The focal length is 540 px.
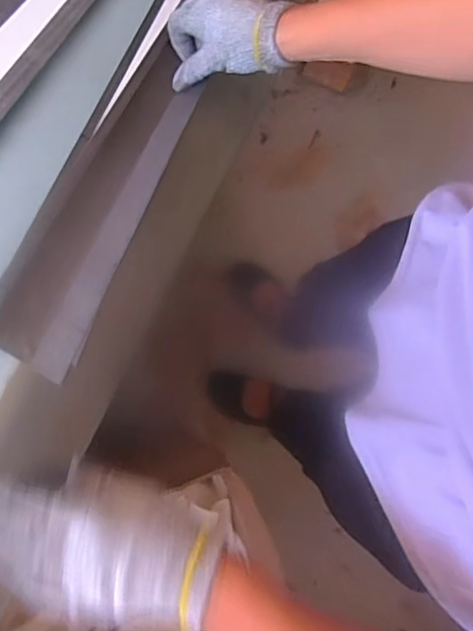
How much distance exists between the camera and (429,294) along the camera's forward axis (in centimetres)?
42.5

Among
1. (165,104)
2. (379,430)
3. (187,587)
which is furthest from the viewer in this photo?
(165,104)

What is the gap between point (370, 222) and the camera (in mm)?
1481

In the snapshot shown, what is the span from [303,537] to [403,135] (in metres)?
0.971

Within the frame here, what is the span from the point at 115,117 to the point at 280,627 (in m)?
0.439

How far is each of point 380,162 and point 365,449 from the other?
3.720 ft

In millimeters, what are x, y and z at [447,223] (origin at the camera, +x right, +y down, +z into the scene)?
(155, -75, 442)

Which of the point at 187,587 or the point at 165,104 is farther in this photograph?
the point at 165,104

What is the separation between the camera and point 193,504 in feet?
2.909

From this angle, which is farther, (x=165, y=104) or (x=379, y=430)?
(x=165, y=104)

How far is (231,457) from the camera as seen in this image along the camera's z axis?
4.126ft

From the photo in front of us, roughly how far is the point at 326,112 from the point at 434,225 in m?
1.016

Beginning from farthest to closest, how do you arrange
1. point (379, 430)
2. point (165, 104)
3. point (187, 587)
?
point (165, 104) → point (379, 430) → point (187, 587)

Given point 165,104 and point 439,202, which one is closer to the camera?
point 439,202

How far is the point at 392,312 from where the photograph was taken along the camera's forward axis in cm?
45.1

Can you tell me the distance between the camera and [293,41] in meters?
0.435

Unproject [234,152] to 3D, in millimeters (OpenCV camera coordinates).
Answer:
(-12, -434, 1389)

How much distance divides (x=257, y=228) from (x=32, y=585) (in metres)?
1.171

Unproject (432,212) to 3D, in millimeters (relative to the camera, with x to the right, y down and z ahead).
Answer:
(152, -88, 463)

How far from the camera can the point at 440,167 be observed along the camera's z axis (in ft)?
4.692

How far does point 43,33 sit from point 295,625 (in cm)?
54.7

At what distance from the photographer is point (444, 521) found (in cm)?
42.5

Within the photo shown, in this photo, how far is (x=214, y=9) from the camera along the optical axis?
0.467m
